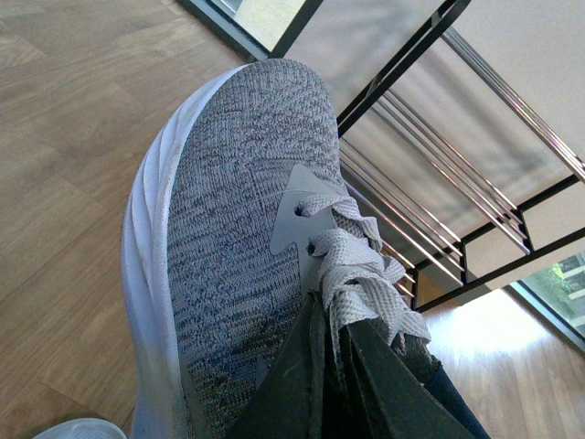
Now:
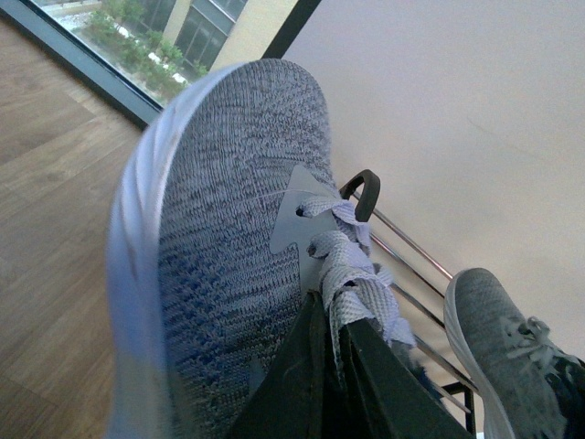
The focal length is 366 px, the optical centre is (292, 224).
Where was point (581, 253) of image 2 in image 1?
out of view
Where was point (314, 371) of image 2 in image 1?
on the gripper
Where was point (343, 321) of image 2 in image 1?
on the gripper
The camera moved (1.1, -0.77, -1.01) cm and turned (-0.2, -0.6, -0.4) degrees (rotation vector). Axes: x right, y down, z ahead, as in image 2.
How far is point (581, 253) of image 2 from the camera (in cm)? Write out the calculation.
In image 1: out of view, so can't triangulate
Depth by eye ≈ 54.0 cm
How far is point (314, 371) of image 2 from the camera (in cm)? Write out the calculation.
In image 1: it moves with the camera, so can't triangulate
Depth by eye ≈ 6.6 cm
